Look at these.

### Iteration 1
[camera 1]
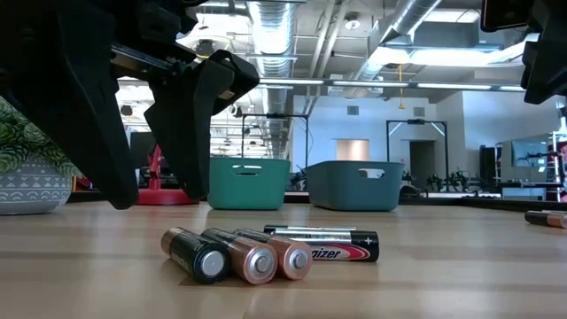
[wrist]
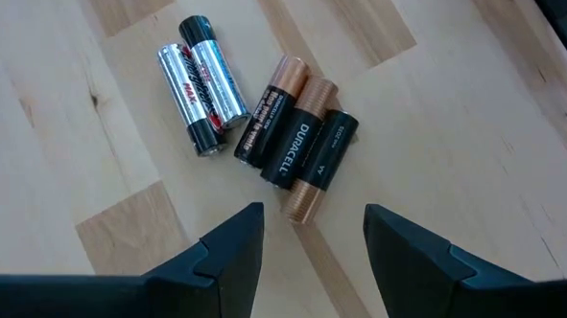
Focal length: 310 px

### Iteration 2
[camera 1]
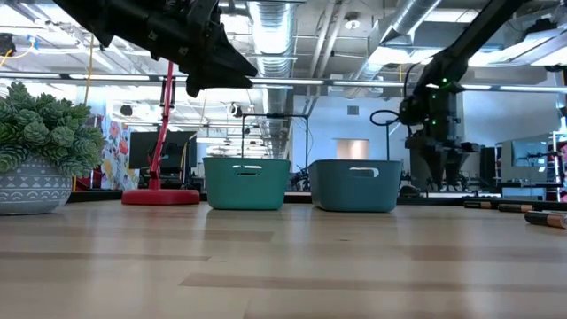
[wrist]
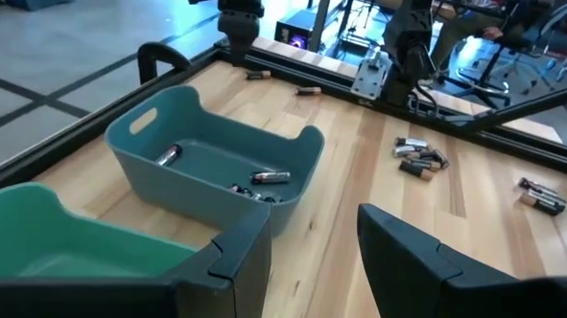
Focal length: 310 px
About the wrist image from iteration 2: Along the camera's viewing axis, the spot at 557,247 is 39.2cm out.
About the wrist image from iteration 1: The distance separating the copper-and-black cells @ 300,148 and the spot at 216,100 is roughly 4.0cm.
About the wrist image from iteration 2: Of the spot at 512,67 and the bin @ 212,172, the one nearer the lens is the bin @ 212,172.
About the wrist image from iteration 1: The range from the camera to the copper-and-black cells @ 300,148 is 12.4cm.
